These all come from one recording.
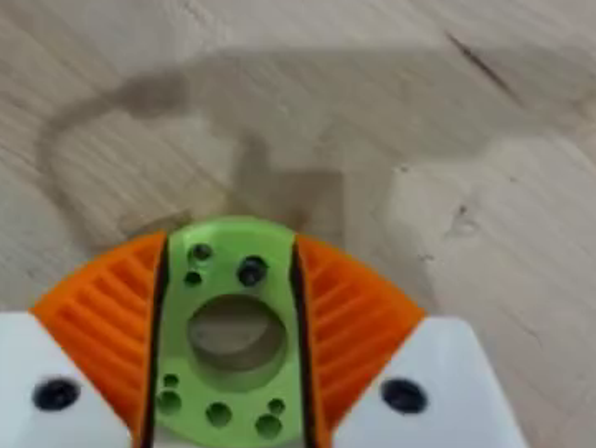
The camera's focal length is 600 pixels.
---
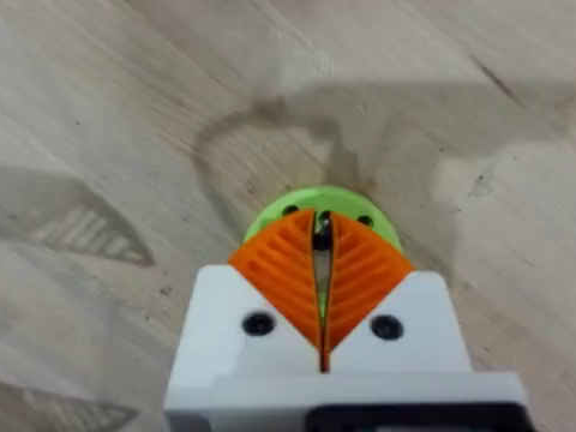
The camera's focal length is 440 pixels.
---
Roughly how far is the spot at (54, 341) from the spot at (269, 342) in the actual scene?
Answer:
20.8 centimetres
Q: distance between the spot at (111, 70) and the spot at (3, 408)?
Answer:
22.5 centimetres
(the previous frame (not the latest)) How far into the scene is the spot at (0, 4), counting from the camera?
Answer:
21.3 centimetres
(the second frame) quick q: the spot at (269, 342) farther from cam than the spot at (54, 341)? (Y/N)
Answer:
N
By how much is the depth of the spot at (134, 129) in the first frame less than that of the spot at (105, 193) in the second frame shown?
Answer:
3.4 centimetres
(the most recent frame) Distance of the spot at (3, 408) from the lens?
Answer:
29.0 centimetres
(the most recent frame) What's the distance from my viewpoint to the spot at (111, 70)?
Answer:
24.3 centimetres
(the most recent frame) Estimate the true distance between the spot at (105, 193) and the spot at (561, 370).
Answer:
29.0 centimetres
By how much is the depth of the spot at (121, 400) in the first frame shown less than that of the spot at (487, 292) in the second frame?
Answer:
11.7 centimetres
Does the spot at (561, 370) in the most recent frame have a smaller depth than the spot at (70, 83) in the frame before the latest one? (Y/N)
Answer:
N
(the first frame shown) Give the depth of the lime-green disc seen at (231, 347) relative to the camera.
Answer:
22.5 centimetres
